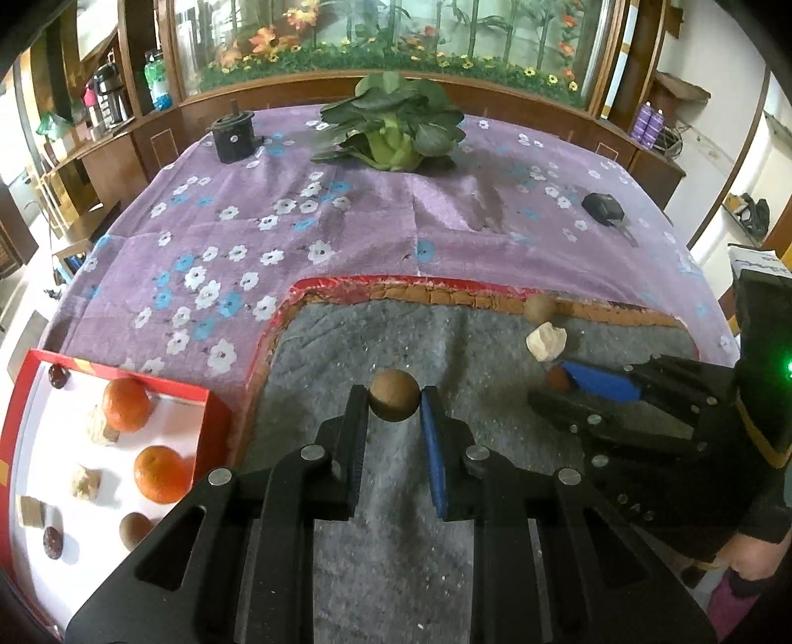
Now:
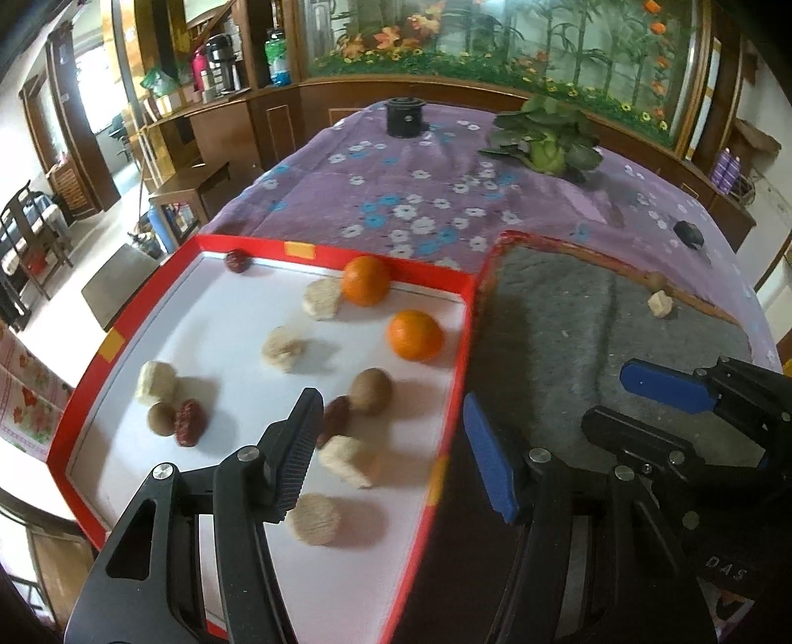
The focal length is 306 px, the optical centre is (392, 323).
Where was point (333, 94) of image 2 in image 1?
[213, 109]
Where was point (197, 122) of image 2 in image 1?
[88, 163]
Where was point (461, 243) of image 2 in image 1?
[244, 312]
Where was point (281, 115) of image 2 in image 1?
[166, 140]
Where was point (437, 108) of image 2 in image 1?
[289, 111]
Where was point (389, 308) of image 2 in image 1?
[157, 428]
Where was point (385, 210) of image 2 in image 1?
[177, 279]
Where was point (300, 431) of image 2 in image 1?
on the gripper
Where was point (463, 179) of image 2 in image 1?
[275, 207]
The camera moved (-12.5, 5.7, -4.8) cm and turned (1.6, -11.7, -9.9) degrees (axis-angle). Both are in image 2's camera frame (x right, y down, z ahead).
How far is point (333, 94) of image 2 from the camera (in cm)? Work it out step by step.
Match in image 1: (213, 109)
Lens distortion: too large to triangulate
Depth ≈ 104.6 cm
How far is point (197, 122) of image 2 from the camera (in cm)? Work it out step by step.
Match in image 1: (88, 163)
Lens distortion: too large to triangulate
Depth ≈ 104.5 cm
